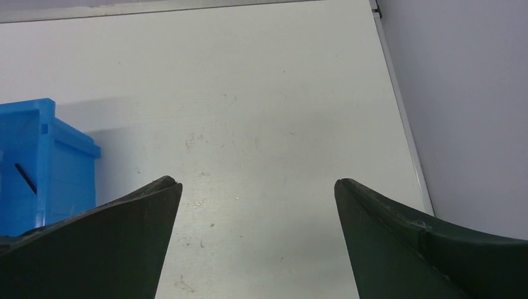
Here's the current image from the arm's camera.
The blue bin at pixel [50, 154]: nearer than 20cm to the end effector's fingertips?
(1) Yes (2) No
2

